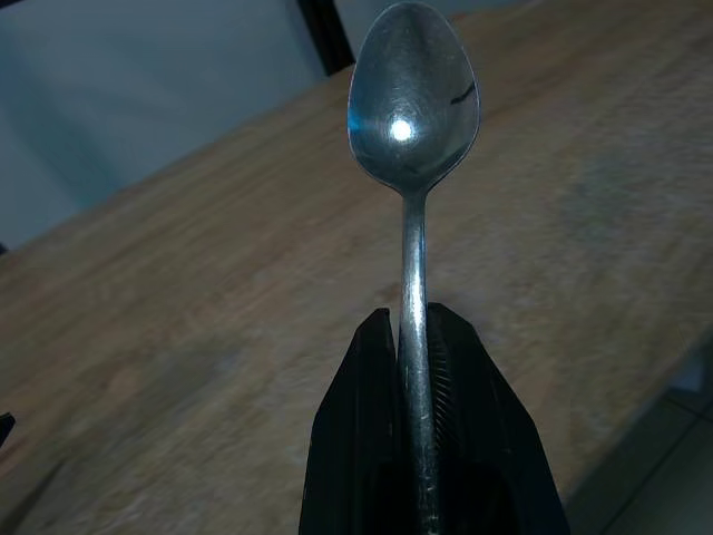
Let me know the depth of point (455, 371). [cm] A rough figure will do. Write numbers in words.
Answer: eight centimetres
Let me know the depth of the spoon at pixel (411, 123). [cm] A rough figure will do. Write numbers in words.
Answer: twelve centimetres
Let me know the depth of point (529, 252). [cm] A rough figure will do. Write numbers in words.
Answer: twenty-two centimetres
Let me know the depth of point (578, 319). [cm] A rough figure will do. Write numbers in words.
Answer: eighteen centimetres
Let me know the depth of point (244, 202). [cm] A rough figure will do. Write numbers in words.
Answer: forty-two centimetres
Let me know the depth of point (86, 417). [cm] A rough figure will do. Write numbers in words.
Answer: twenty-four centimetres
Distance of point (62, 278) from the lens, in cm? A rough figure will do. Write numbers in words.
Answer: forty-two centimetres
